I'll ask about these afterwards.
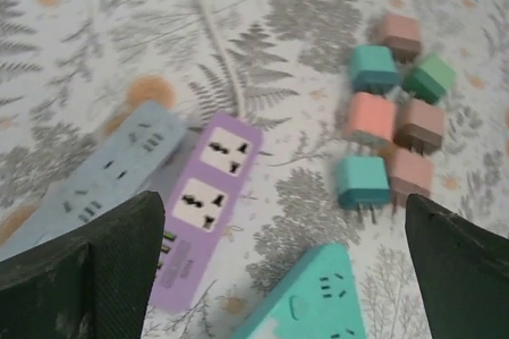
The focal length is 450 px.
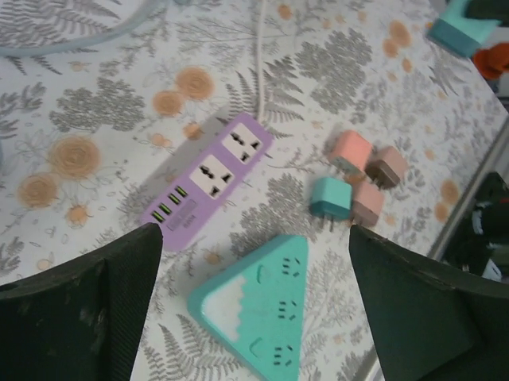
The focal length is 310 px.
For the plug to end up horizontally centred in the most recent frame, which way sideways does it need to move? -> left
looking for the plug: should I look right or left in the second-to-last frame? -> right
